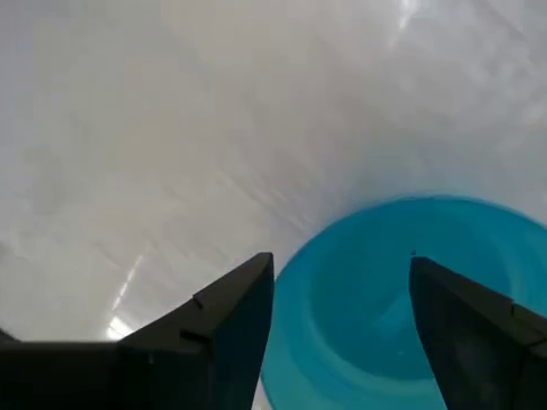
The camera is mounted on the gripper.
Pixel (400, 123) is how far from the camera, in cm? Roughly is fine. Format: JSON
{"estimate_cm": 13}
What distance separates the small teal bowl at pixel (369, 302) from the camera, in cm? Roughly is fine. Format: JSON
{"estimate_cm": 15}
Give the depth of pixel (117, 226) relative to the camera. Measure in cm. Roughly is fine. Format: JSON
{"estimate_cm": 17}
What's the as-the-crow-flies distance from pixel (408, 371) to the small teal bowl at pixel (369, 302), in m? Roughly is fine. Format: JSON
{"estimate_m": 0.03}
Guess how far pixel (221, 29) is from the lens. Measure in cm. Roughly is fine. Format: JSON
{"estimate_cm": 14}
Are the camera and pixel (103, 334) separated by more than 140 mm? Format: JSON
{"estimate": true}
